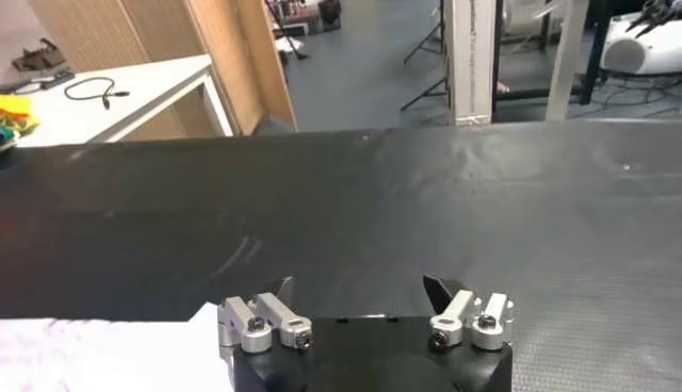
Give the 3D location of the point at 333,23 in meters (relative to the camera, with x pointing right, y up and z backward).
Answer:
(-0.135, 2.379, -4.684)

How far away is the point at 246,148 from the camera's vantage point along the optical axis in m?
0.529

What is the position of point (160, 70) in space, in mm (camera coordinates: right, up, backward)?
(-580, 414, -1103)

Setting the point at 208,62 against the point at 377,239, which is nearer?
the point at 377,239

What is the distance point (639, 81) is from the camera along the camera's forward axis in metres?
2.044

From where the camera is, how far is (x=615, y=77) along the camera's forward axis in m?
2.145

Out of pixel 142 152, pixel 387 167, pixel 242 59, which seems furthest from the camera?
pixel 242 59

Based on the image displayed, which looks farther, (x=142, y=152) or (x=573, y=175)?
(x=142, y=152)

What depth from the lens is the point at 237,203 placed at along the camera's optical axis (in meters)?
0.421

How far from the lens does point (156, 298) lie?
0.325 m

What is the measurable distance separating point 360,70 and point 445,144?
115.56 inches

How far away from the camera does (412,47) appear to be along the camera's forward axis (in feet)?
11.218

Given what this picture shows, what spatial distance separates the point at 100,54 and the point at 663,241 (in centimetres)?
260.6

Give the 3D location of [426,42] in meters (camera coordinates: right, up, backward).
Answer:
(0.815, 1.548, -3.393)

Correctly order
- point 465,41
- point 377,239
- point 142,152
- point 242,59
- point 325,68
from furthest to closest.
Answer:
1. point 325,68
2. point 242,59
3. point 465,41
4. point 142,152
5. point 377,239

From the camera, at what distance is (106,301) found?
33.4cm

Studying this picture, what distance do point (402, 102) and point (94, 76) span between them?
1806 mm

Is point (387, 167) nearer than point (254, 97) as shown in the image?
Yes

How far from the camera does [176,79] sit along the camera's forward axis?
1028 millimetres

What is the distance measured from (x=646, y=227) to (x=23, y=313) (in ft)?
1.882

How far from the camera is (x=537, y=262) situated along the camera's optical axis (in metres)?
0.278

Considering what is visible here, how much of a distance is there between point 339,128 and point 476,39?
139.4 cm

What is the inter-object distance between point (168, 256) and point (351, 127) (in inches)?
80.25
